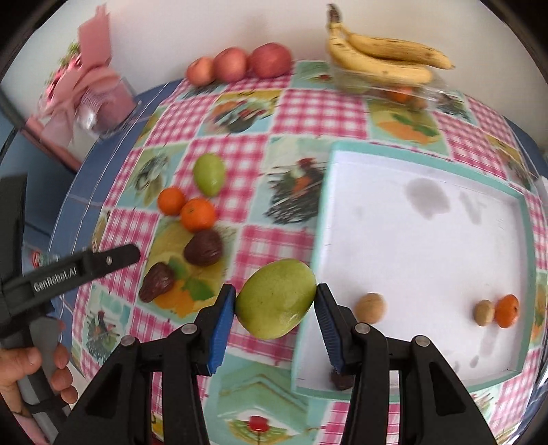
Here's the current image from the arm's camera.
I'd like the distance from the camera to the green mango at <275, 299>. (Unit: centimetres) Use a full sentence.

The green mango at <275, 299> lies at roughly 10.4 centimetres from the camera.

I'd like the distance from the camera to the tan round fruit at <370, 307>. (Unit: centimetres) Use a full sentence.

The tan round fruit at <370, 307> lies at roughly 14.3 centimetres from the camera.

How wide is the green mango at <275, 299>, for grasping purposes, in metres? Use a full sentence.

The span of the green mango at <275, 299> from edge to edge is 0.050 metres.

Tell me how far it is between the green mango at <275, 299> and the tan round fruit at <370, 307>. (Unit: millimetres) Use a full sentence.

The segment joining the green mango at <275, 299> and the tan round fruit at <370, 307> has a length of 86 millimetres.

